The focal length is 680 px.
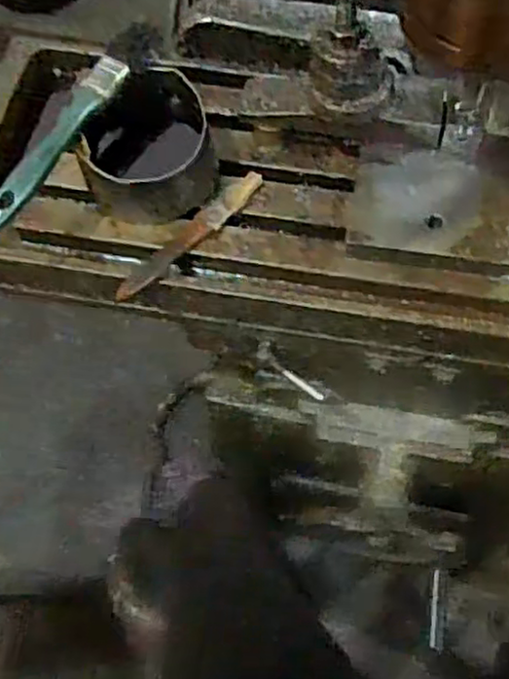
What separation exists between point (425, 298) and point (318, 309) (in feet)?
0.276

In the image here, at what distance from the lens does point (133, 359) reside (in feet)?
4.664

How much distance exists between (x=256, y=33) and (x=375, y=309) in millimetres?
305

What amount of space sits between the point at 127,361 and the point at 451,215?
99.6 centimetres

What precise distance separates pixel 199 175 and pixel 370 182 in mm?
135

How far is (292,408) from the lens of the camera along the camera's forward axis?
2.218 feet

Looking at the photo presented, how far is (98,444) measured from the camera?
1.377m

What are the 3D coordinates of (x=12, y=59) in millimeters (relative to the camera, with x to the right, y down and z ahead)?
(-224, -259, 672)

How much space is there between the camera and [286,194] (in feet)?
1.838

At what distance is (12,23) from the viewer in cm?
138.9

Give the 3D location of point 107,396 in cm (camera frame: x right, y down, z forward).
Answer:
(-29.4, 11.9, 139.0)

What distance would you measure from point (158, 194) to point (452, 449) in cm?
35.4

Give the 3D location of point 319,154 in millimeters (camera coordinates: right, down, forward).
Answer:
(57, -154, 581)

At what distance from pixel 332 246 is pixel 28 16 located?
1134mm

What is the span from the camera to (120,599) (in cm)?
106.7

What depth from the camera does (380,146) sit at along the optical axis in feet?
1.829

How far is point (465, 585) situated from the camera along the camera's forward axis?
1077mm

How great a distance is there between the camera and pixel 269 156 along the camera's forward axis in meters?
0.578
